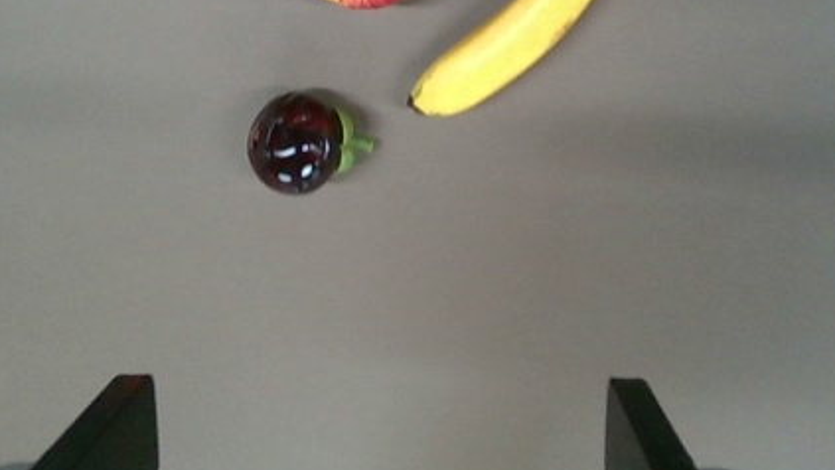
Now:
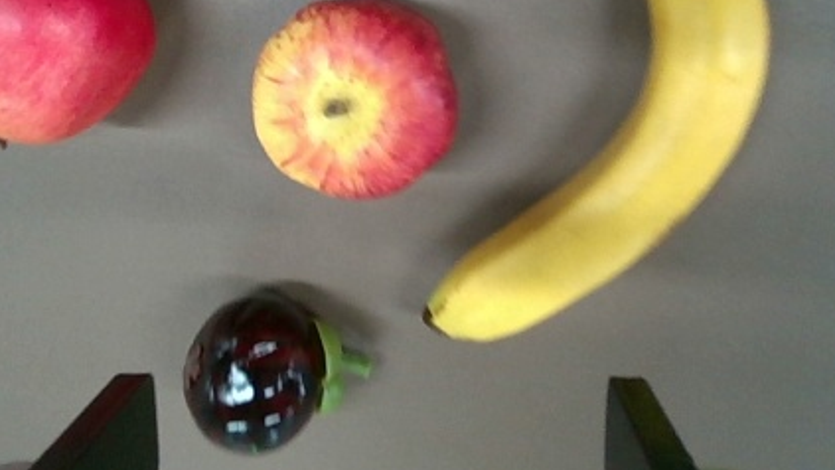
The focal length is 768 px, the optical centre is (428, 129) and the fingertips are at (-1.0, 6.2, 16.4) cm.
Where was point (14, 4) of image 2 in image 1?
out of view
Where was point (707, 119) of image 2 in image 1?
out of view
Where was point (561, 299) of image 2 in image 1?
[498, 82]
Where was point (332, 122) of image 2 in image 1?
out of view
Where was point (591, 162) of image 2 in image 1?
out of view
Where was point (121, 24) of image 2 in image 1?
out of view
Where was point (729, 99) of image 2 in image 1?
out of view
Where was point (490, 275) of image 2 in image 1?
[451, 67]
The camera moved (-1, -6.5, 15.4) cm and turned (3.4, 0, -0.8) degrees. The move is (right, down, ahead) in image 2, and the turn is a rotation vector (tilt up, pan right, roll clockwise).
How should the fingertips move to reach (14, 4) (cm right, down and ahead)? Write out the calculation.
Same point in image 1: out of view, so can't triangulate
Depth: about 24.7 cm
Right of the camera: about -13.5 cm
Down from the camera: about -4.0 cm
Offset = (right, down, depth) - fingertips = (-13.5, -4.0, 24.7) - (-1.0, 6.2, 16.4) = (-12.5, -10.2, 8.3) cm
If I closed now, would that point be between the fingertips? no
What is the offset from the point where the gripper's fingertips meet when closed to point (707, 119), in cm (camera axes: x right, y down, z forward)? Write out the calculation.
Same point in image 1: out of view, so can't triangulate
Depth: about 26.5 cm
Right of the camera = (x - centre x) * depth / focal length = (707 - 428) * 26.5 / 768 = 9.6 cm
Down from the camera = (y - centre y) * depth / focal length = (119 - 129) * 26.5 / 768 = -0.3 cm
Offset = (right, down, depth) - fingertips = (9.6, -0.3, 26.5) - (-1.0, 6.2, 16.4) = (10.6, -6.5, 10.1) cm
If I closed now, would that point be between the fingertips? no
